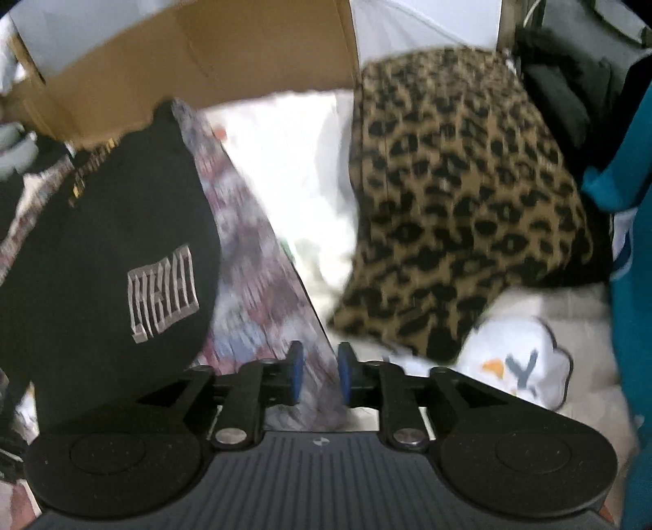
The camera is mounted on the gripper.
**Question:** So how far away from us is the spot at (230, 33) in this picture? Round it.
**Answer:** 31 cm

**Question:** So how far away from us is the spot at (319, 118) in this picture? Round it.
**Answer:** 35 cm

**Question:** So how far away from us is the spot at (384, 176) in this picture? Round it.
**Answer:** 21 cm

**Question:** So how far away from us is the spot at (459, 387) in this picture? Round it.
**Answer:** 8 cm

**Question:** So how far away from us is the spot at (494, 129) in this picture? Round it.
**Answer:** 20 cm

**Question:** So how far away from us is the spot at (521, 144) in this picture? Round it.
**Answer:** 20 cm

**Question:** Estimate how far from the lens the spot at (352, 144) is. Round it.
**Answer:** 23 cm

